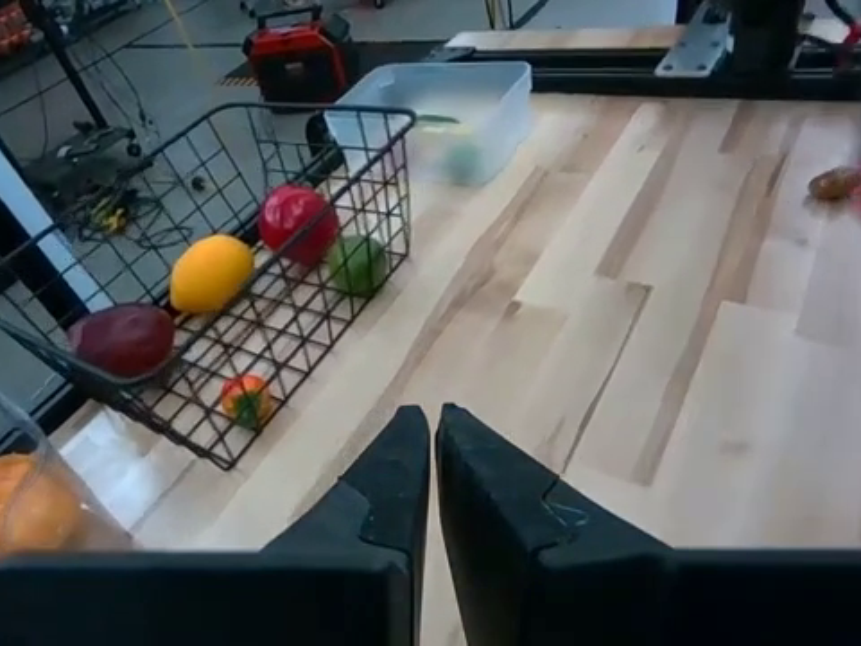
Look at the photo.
the red tomato at 295,207 side relative to gripper (left/right): left
the red tomato at 295,207 along-axis offset from the gripper tips: 39.9 centimetres
